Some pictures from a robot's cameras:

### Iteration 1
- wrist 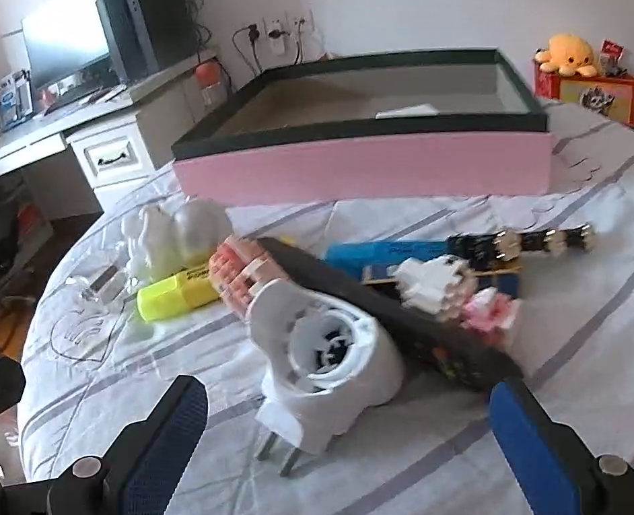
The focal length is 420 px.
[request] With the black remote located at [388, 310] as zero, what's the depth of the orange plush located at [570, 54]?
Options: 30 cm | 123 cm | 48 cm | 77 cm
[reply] 77 cm
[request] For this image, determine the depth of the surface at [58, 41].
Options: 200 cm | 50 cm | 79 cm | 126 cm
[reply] 126 cm

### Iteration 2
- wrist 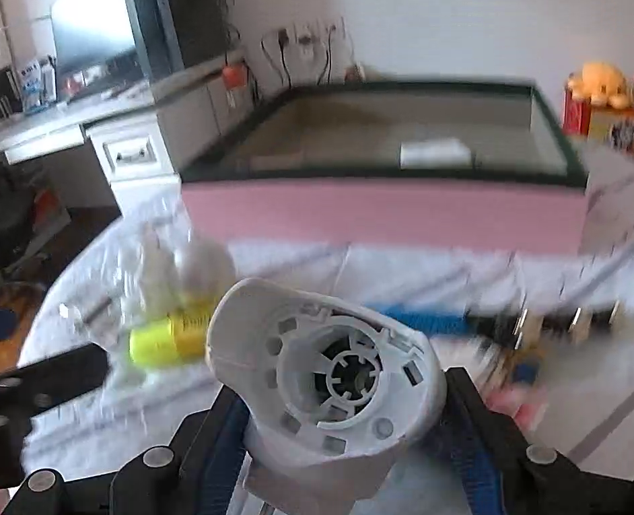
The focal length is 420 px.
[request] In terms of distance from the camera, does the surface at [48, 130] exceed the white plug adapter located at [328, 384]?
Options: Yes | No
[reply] Yes

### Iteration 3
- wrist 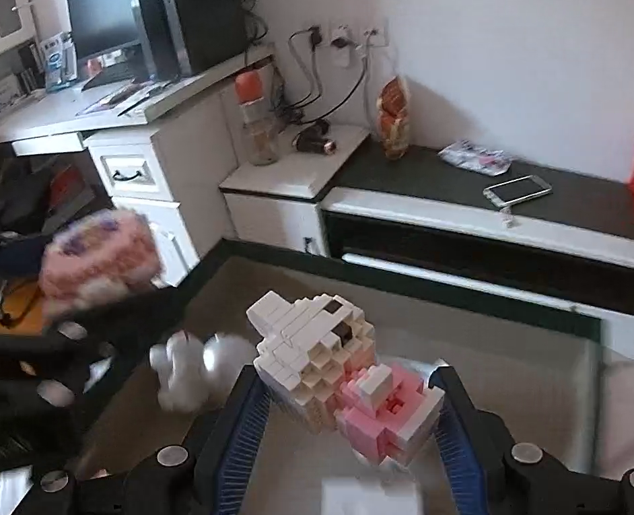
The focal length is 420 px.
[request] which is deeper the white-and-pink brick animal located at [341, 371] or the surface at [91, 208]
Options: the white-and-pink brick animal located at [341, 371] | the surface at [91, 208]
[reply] the surface at [91, 208]
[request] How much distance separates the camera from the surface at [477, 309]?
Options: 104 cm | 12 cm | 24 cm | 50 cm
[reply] 24 cm
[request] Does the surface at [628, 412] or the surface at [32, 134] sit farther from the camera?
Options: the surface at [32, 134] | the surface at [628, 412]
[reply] the surface at [32, 134]
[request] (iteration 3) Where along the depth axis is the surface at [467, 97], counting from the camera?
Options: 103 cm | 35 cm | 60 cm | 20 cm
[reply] 103 cm

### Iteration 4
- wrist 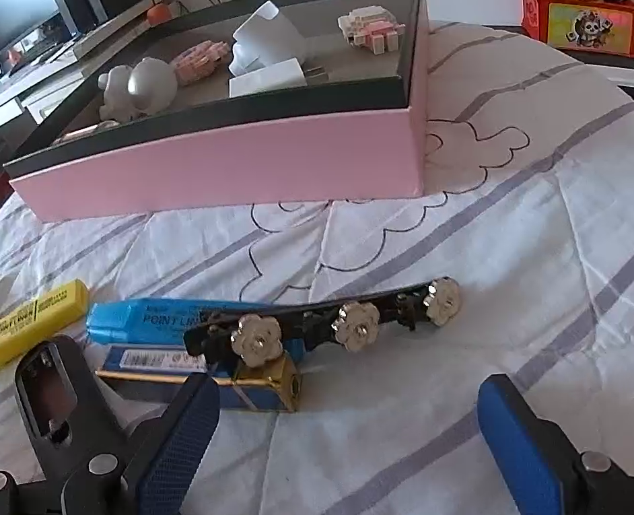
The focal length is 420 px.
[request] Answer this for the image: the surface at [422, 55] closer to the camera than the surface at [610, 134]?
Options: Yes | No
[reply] No
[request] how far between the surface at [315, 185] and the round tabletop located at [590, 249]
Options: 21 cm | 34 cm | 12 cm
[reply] 12 cm
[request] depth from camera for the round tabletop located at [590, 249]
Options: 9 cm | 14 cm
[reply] 14 cm
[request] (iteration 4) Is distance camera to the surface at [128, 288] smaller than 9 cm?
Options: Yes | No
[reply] No
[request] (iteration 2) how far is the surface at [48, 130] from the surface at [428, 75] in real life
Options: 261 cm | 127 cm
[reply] 127 cm
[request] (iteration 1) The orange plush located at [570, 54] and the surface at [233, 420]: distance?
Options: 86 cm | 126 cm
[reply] 126 cm
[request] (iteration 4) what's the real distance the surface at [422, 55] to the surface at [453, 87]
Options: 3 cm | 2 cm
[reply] 3 cm
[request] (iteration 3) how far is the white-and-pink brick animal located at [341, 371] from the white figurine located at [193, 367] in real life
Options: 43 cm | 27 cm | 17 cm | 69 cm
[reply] 17 cm
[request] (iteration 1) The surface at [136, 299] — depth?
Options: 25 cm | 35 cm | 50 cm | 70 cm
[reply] 25 cm
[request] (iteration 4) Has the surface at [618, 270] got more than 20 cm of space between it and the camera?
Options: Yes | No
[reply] No
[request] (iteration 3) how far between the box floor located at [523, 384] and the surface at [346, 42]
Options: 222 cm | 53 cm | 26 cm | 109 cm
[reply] 109 cm
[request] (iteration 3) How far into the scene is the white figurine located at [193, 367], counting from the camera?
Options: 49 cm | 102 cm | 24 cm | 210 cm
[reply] 24 cm
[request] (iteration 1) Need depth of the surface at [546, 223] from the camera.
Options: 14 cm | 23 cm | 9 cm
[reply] 23 cm
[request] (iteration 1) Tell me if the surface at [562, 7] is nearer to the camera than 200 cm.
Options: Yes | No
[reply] Yes
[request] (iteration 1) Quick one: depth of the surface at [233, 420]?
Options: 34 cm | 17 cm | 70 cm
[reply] 17 cm
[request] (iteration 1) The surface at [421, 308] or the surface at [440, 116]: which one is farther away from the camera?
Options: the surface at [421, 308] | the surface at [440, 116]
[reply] the surface at [440, 116]
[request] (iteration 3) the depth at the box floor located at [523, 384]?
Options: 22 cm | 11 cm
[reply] 22 cm
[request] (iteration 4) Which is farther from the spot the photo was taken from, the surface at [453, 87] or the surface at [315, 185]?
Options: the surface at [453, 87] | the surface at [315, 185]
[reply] the surface at [453, 87]
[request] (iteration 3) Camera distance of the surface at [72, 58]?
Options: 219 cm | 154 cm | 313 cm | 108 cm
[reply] 154 cm
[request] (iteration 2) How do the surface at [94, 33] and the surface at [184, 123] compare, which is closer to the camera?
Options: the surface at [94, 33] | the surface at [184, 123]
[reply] the surface at [184, 123]
